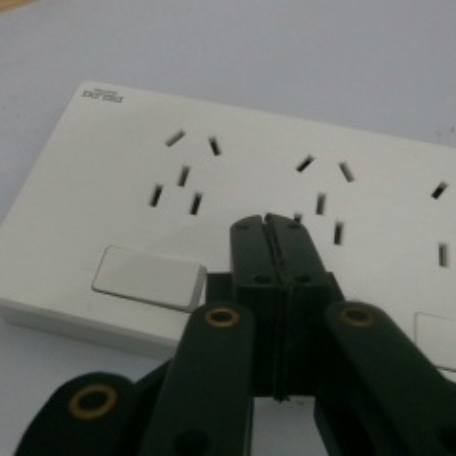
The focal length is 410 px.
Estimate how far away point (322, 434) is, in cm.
7.7
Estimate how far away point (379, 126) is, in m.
0.177
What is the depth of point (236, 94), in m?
0.184
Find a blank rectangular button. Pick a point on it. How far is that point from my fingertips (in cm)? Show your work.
Where the fingertips would meet: at (257, 255), depth ≈ 11.4 cm
Blank rectangular button: at (152, 280), depth ≈ 11.5 cm
Ahead = object depth − fingertip depth = 11.5 − 11.4 = 0.1 cm
Right of the fingertips ≈ -2.9 cm
Down from the fingertips ≈ 0.7 cm
Total distance = √(ahead² + right² + down²) = √(0.1² + (-2.9)² + 0.7²) = 3.0 cm
